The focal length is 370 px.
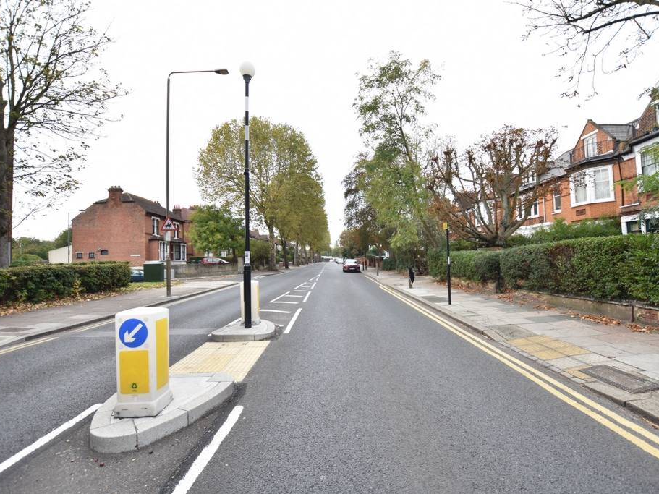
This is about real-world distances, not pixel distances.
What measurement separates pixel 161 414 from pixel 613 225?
2375 cm

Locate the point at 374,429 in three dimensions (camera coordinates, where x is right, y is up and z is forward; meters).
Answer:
(0.45, -1.81, 3.66)

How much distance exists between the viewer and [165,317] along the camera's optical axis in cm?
415

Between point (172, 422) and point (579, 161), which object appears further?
point (579, 161)

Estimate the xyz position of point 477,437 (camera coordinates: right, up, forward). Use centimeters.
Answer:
(140, -180, 348)

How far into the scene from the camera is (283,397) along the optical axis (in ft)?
15.0

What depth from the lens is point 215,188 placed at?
3599cm

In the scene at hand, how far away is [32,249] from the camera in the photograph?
6880 cm

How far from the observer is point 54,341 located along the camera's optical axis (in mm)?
8187

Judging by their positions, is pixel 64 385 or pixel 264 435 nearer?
pixel 264 435

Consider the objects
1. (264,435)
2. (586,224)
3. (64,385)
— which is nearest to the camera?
(264,435)

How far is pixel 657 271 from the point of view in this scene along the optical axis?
23.8ft

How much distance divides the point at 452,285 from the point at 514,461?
18.0 meters

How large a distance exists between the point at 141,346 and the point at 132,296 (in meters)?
14.4

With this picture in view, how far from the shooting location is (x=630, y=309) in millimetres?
7993

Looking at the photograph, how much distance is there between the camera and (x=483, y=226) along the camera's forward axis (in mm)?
19705

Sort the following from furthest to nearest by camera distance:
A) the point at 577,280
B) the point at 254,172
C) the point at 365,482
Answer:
1. the point at 254,172
2. the point at 577,280
3. the point at 365,482

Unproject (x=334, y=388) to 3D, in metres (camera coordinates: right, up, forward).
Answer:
(0.07, -1.85, 4.88)

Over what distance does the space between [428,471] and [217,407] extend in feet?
8.11

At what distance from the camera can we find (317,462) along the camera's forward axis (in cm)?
309

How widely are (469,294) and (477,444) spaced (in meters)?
13.4

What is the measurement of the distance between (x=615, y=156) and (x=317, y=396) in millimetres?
25349

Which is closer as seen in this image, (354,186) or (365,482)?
(365,482)
